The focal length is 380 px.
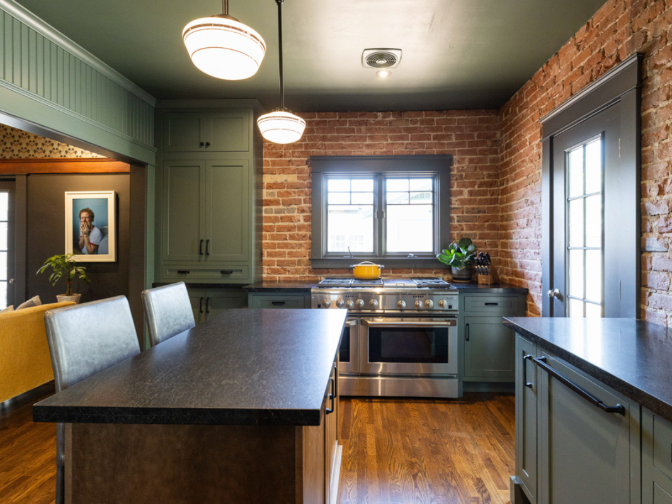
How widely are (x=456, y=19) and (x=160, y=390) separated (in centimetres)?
251

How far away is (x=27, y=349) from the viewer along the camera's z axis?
278cm

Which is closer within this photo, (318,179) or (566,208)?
(566,208)

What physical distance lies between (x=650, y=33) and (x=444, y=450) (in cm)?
247

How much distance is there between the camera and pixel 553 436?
146cm

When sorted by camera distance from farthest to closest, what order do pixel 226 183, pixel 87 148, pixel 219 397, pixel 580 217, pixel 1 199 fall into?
1. pixel 1 199
2. pixel 226 183
3. pixel 87 148
4. pixel 580 217
5. pixel 219 397

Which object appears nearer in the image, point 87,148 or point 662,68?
point 662,68

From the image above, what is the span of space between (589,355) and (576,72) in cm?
203

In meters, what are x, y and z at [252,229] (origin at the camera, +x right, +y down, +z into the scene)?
(-0.78, -0.21, 3.63)

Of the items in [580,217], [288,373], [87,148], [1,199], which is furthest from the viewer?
[1,199]

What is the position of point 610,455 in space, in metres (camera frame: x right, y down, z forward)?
(0.82, 0.60, 1.12)

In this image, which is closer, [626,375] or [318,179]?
[626,375]

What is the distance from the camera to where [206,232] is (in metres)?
3.65

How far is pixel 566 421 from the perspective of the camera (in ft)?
4.50

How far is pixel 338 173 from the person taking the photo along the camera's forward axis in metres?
3.96

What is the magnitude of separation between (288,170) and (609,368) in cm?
335

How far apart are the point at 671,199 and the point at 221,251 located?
3246 mm

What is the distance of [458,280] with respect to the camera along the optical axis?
3.66 m

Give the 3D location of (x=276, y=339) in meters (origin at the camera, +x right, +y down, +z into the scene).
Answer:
(-0.24, 0.36, 1.59)

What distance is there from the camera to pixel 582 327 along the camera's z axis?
1.65m

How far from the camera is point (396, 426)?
268 cm

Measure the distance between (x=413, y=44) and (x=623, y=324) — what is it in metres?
2.12

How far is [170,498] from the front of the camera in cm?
100
